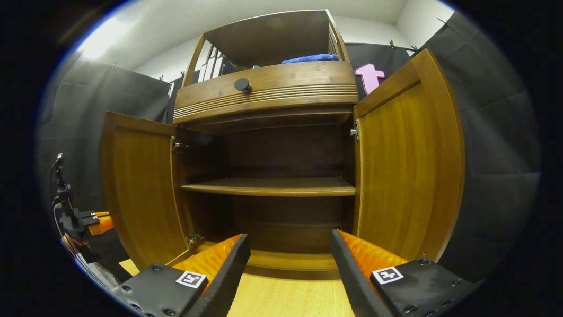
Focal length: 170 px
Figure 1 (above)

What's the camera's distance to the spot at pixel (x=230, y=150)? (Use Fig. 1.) 78.6 cm
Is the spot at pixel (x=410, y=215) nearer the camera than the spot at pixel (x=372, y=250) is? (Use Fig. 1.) no
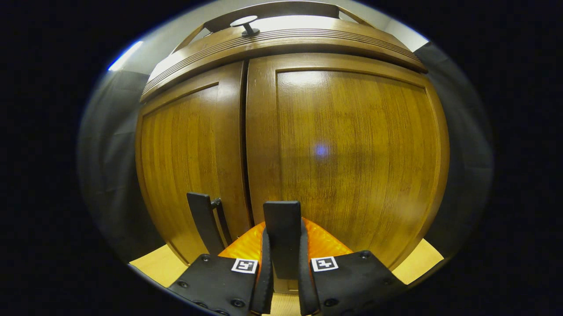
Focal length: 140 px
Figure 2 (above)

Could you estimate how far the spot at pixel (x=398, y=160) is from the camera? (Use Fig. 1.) 18.7 cm
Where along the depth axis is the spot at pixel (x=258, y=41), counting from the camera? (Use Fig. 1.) 65.8 cm
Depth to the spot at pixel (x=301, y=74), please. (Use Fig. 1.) 38.7 cm
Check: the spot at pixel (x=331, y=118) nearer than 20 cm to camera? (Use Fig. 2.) yes
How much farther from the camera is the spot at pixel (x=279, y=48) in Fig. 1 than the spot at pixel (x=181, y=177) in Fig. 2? 57.8 cm
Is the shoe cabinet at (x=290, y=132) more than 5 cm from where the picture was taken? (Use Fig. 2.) yes
